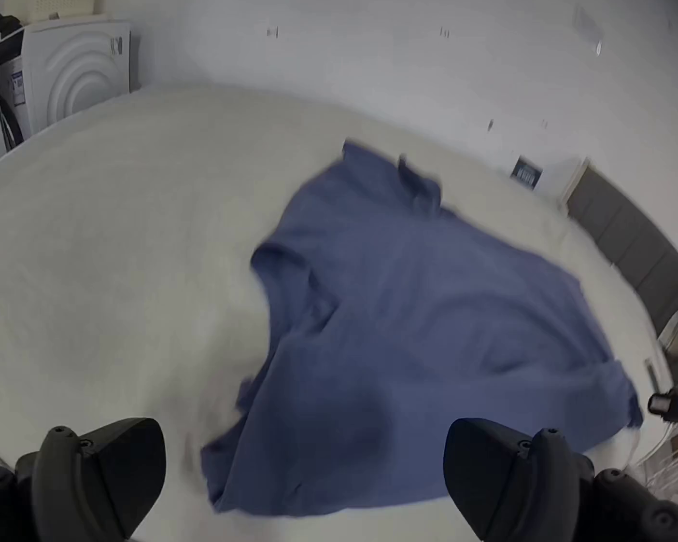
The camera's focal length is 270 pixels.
How far back from the lens is point (273,148)?

Somewhere near 435 millimetres.

Say whether point (252,116) sits closer to the lens than point (431,429) does.

no

Point (423,211) and point (527,153): which of them is farther from the lens?

Point (527,153) is deeper.

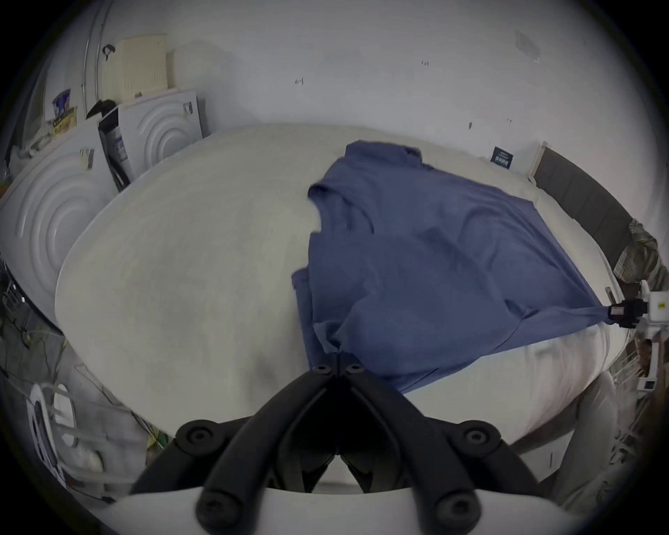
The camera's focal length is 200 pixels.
How far back from the lens is point (485,348)?

Somewhere near 146 millimetres.

Say whether point (501,242) sits closer to the lens than point (224,273) does.

no

Point (270,182) and point (464,232): which of them is farther from the lens?

Point (270,182) is deeper.

